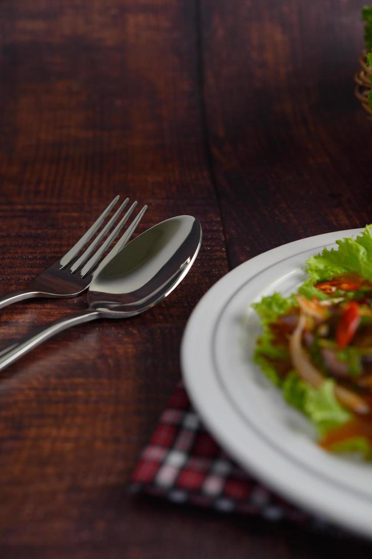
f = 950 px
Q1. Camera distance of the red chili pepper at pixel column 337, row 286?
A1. Around 425 mm.

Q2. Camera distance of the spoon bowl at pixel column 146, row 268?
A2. Around 450 mm.

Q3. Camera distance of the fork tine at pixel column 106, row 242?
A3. Around 477 mm.

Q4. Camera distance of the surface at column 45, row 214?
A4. Around 554 mm.

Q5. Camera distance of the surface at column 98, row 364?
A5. Around 410 mm.

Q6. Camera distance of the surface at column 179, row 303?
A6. Around 453 mm.

